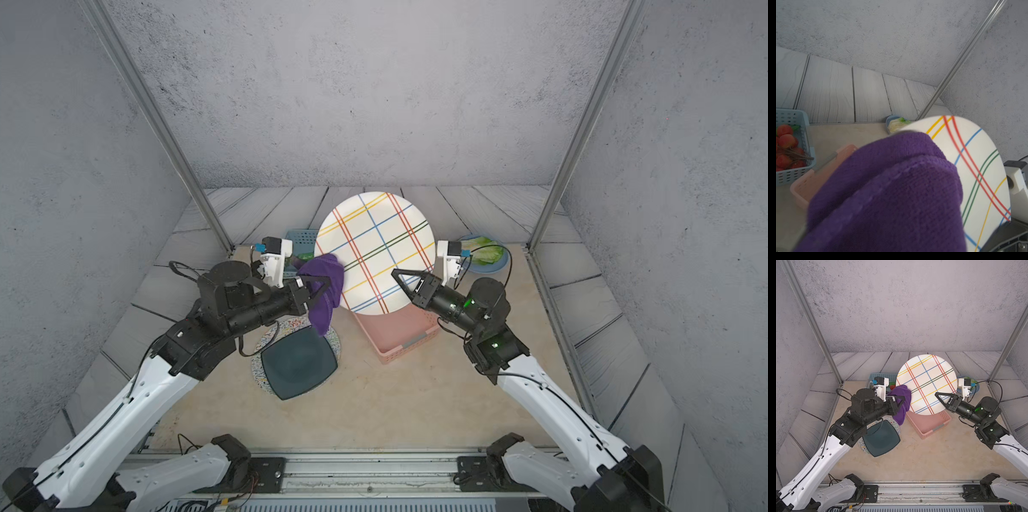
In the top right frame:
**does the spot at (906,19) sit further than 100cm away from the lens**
no

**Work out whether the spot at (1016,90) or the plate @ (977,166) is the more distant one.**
the spot at (1016,90)

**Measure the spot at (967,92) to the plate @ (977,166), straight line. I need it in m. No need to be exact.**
0.96m

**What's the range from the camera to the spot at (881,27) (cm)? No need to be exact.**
67cm

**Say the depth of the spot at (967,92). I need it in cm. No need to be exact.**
95cm

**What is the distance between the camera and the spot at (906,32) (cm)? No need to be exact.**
73cm

